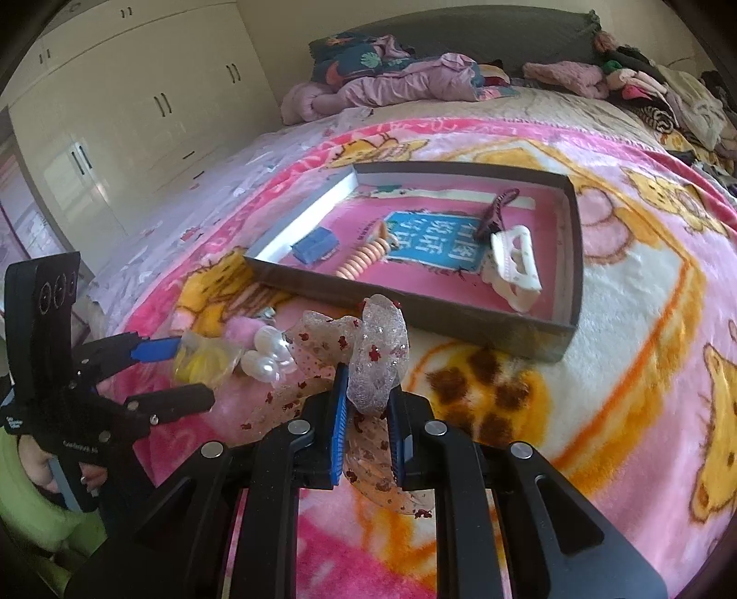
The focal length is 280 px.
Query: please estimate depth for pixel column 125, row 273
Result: around 0.534 m
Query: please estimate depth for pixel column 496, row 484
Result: around 0.062 m
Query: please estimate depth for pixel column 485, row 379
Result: around 0.162 m
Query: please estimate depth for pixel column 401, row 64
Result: around 0.974 m
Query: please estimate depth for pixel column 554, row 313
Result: around 0.176 m
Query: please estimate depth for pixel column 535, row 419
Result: around 0.135 m
